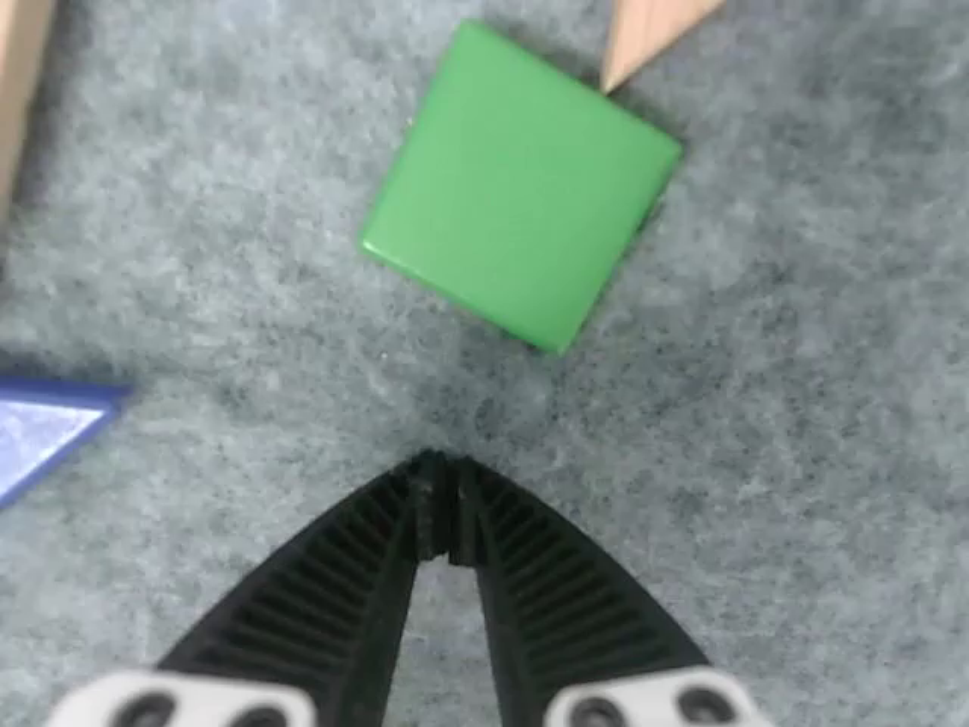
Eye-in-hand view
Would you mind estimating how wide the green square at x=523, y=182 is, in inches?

1.4 in or so.

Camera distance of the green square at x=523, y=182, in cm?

It's roughly 9.6 cm from the lens.

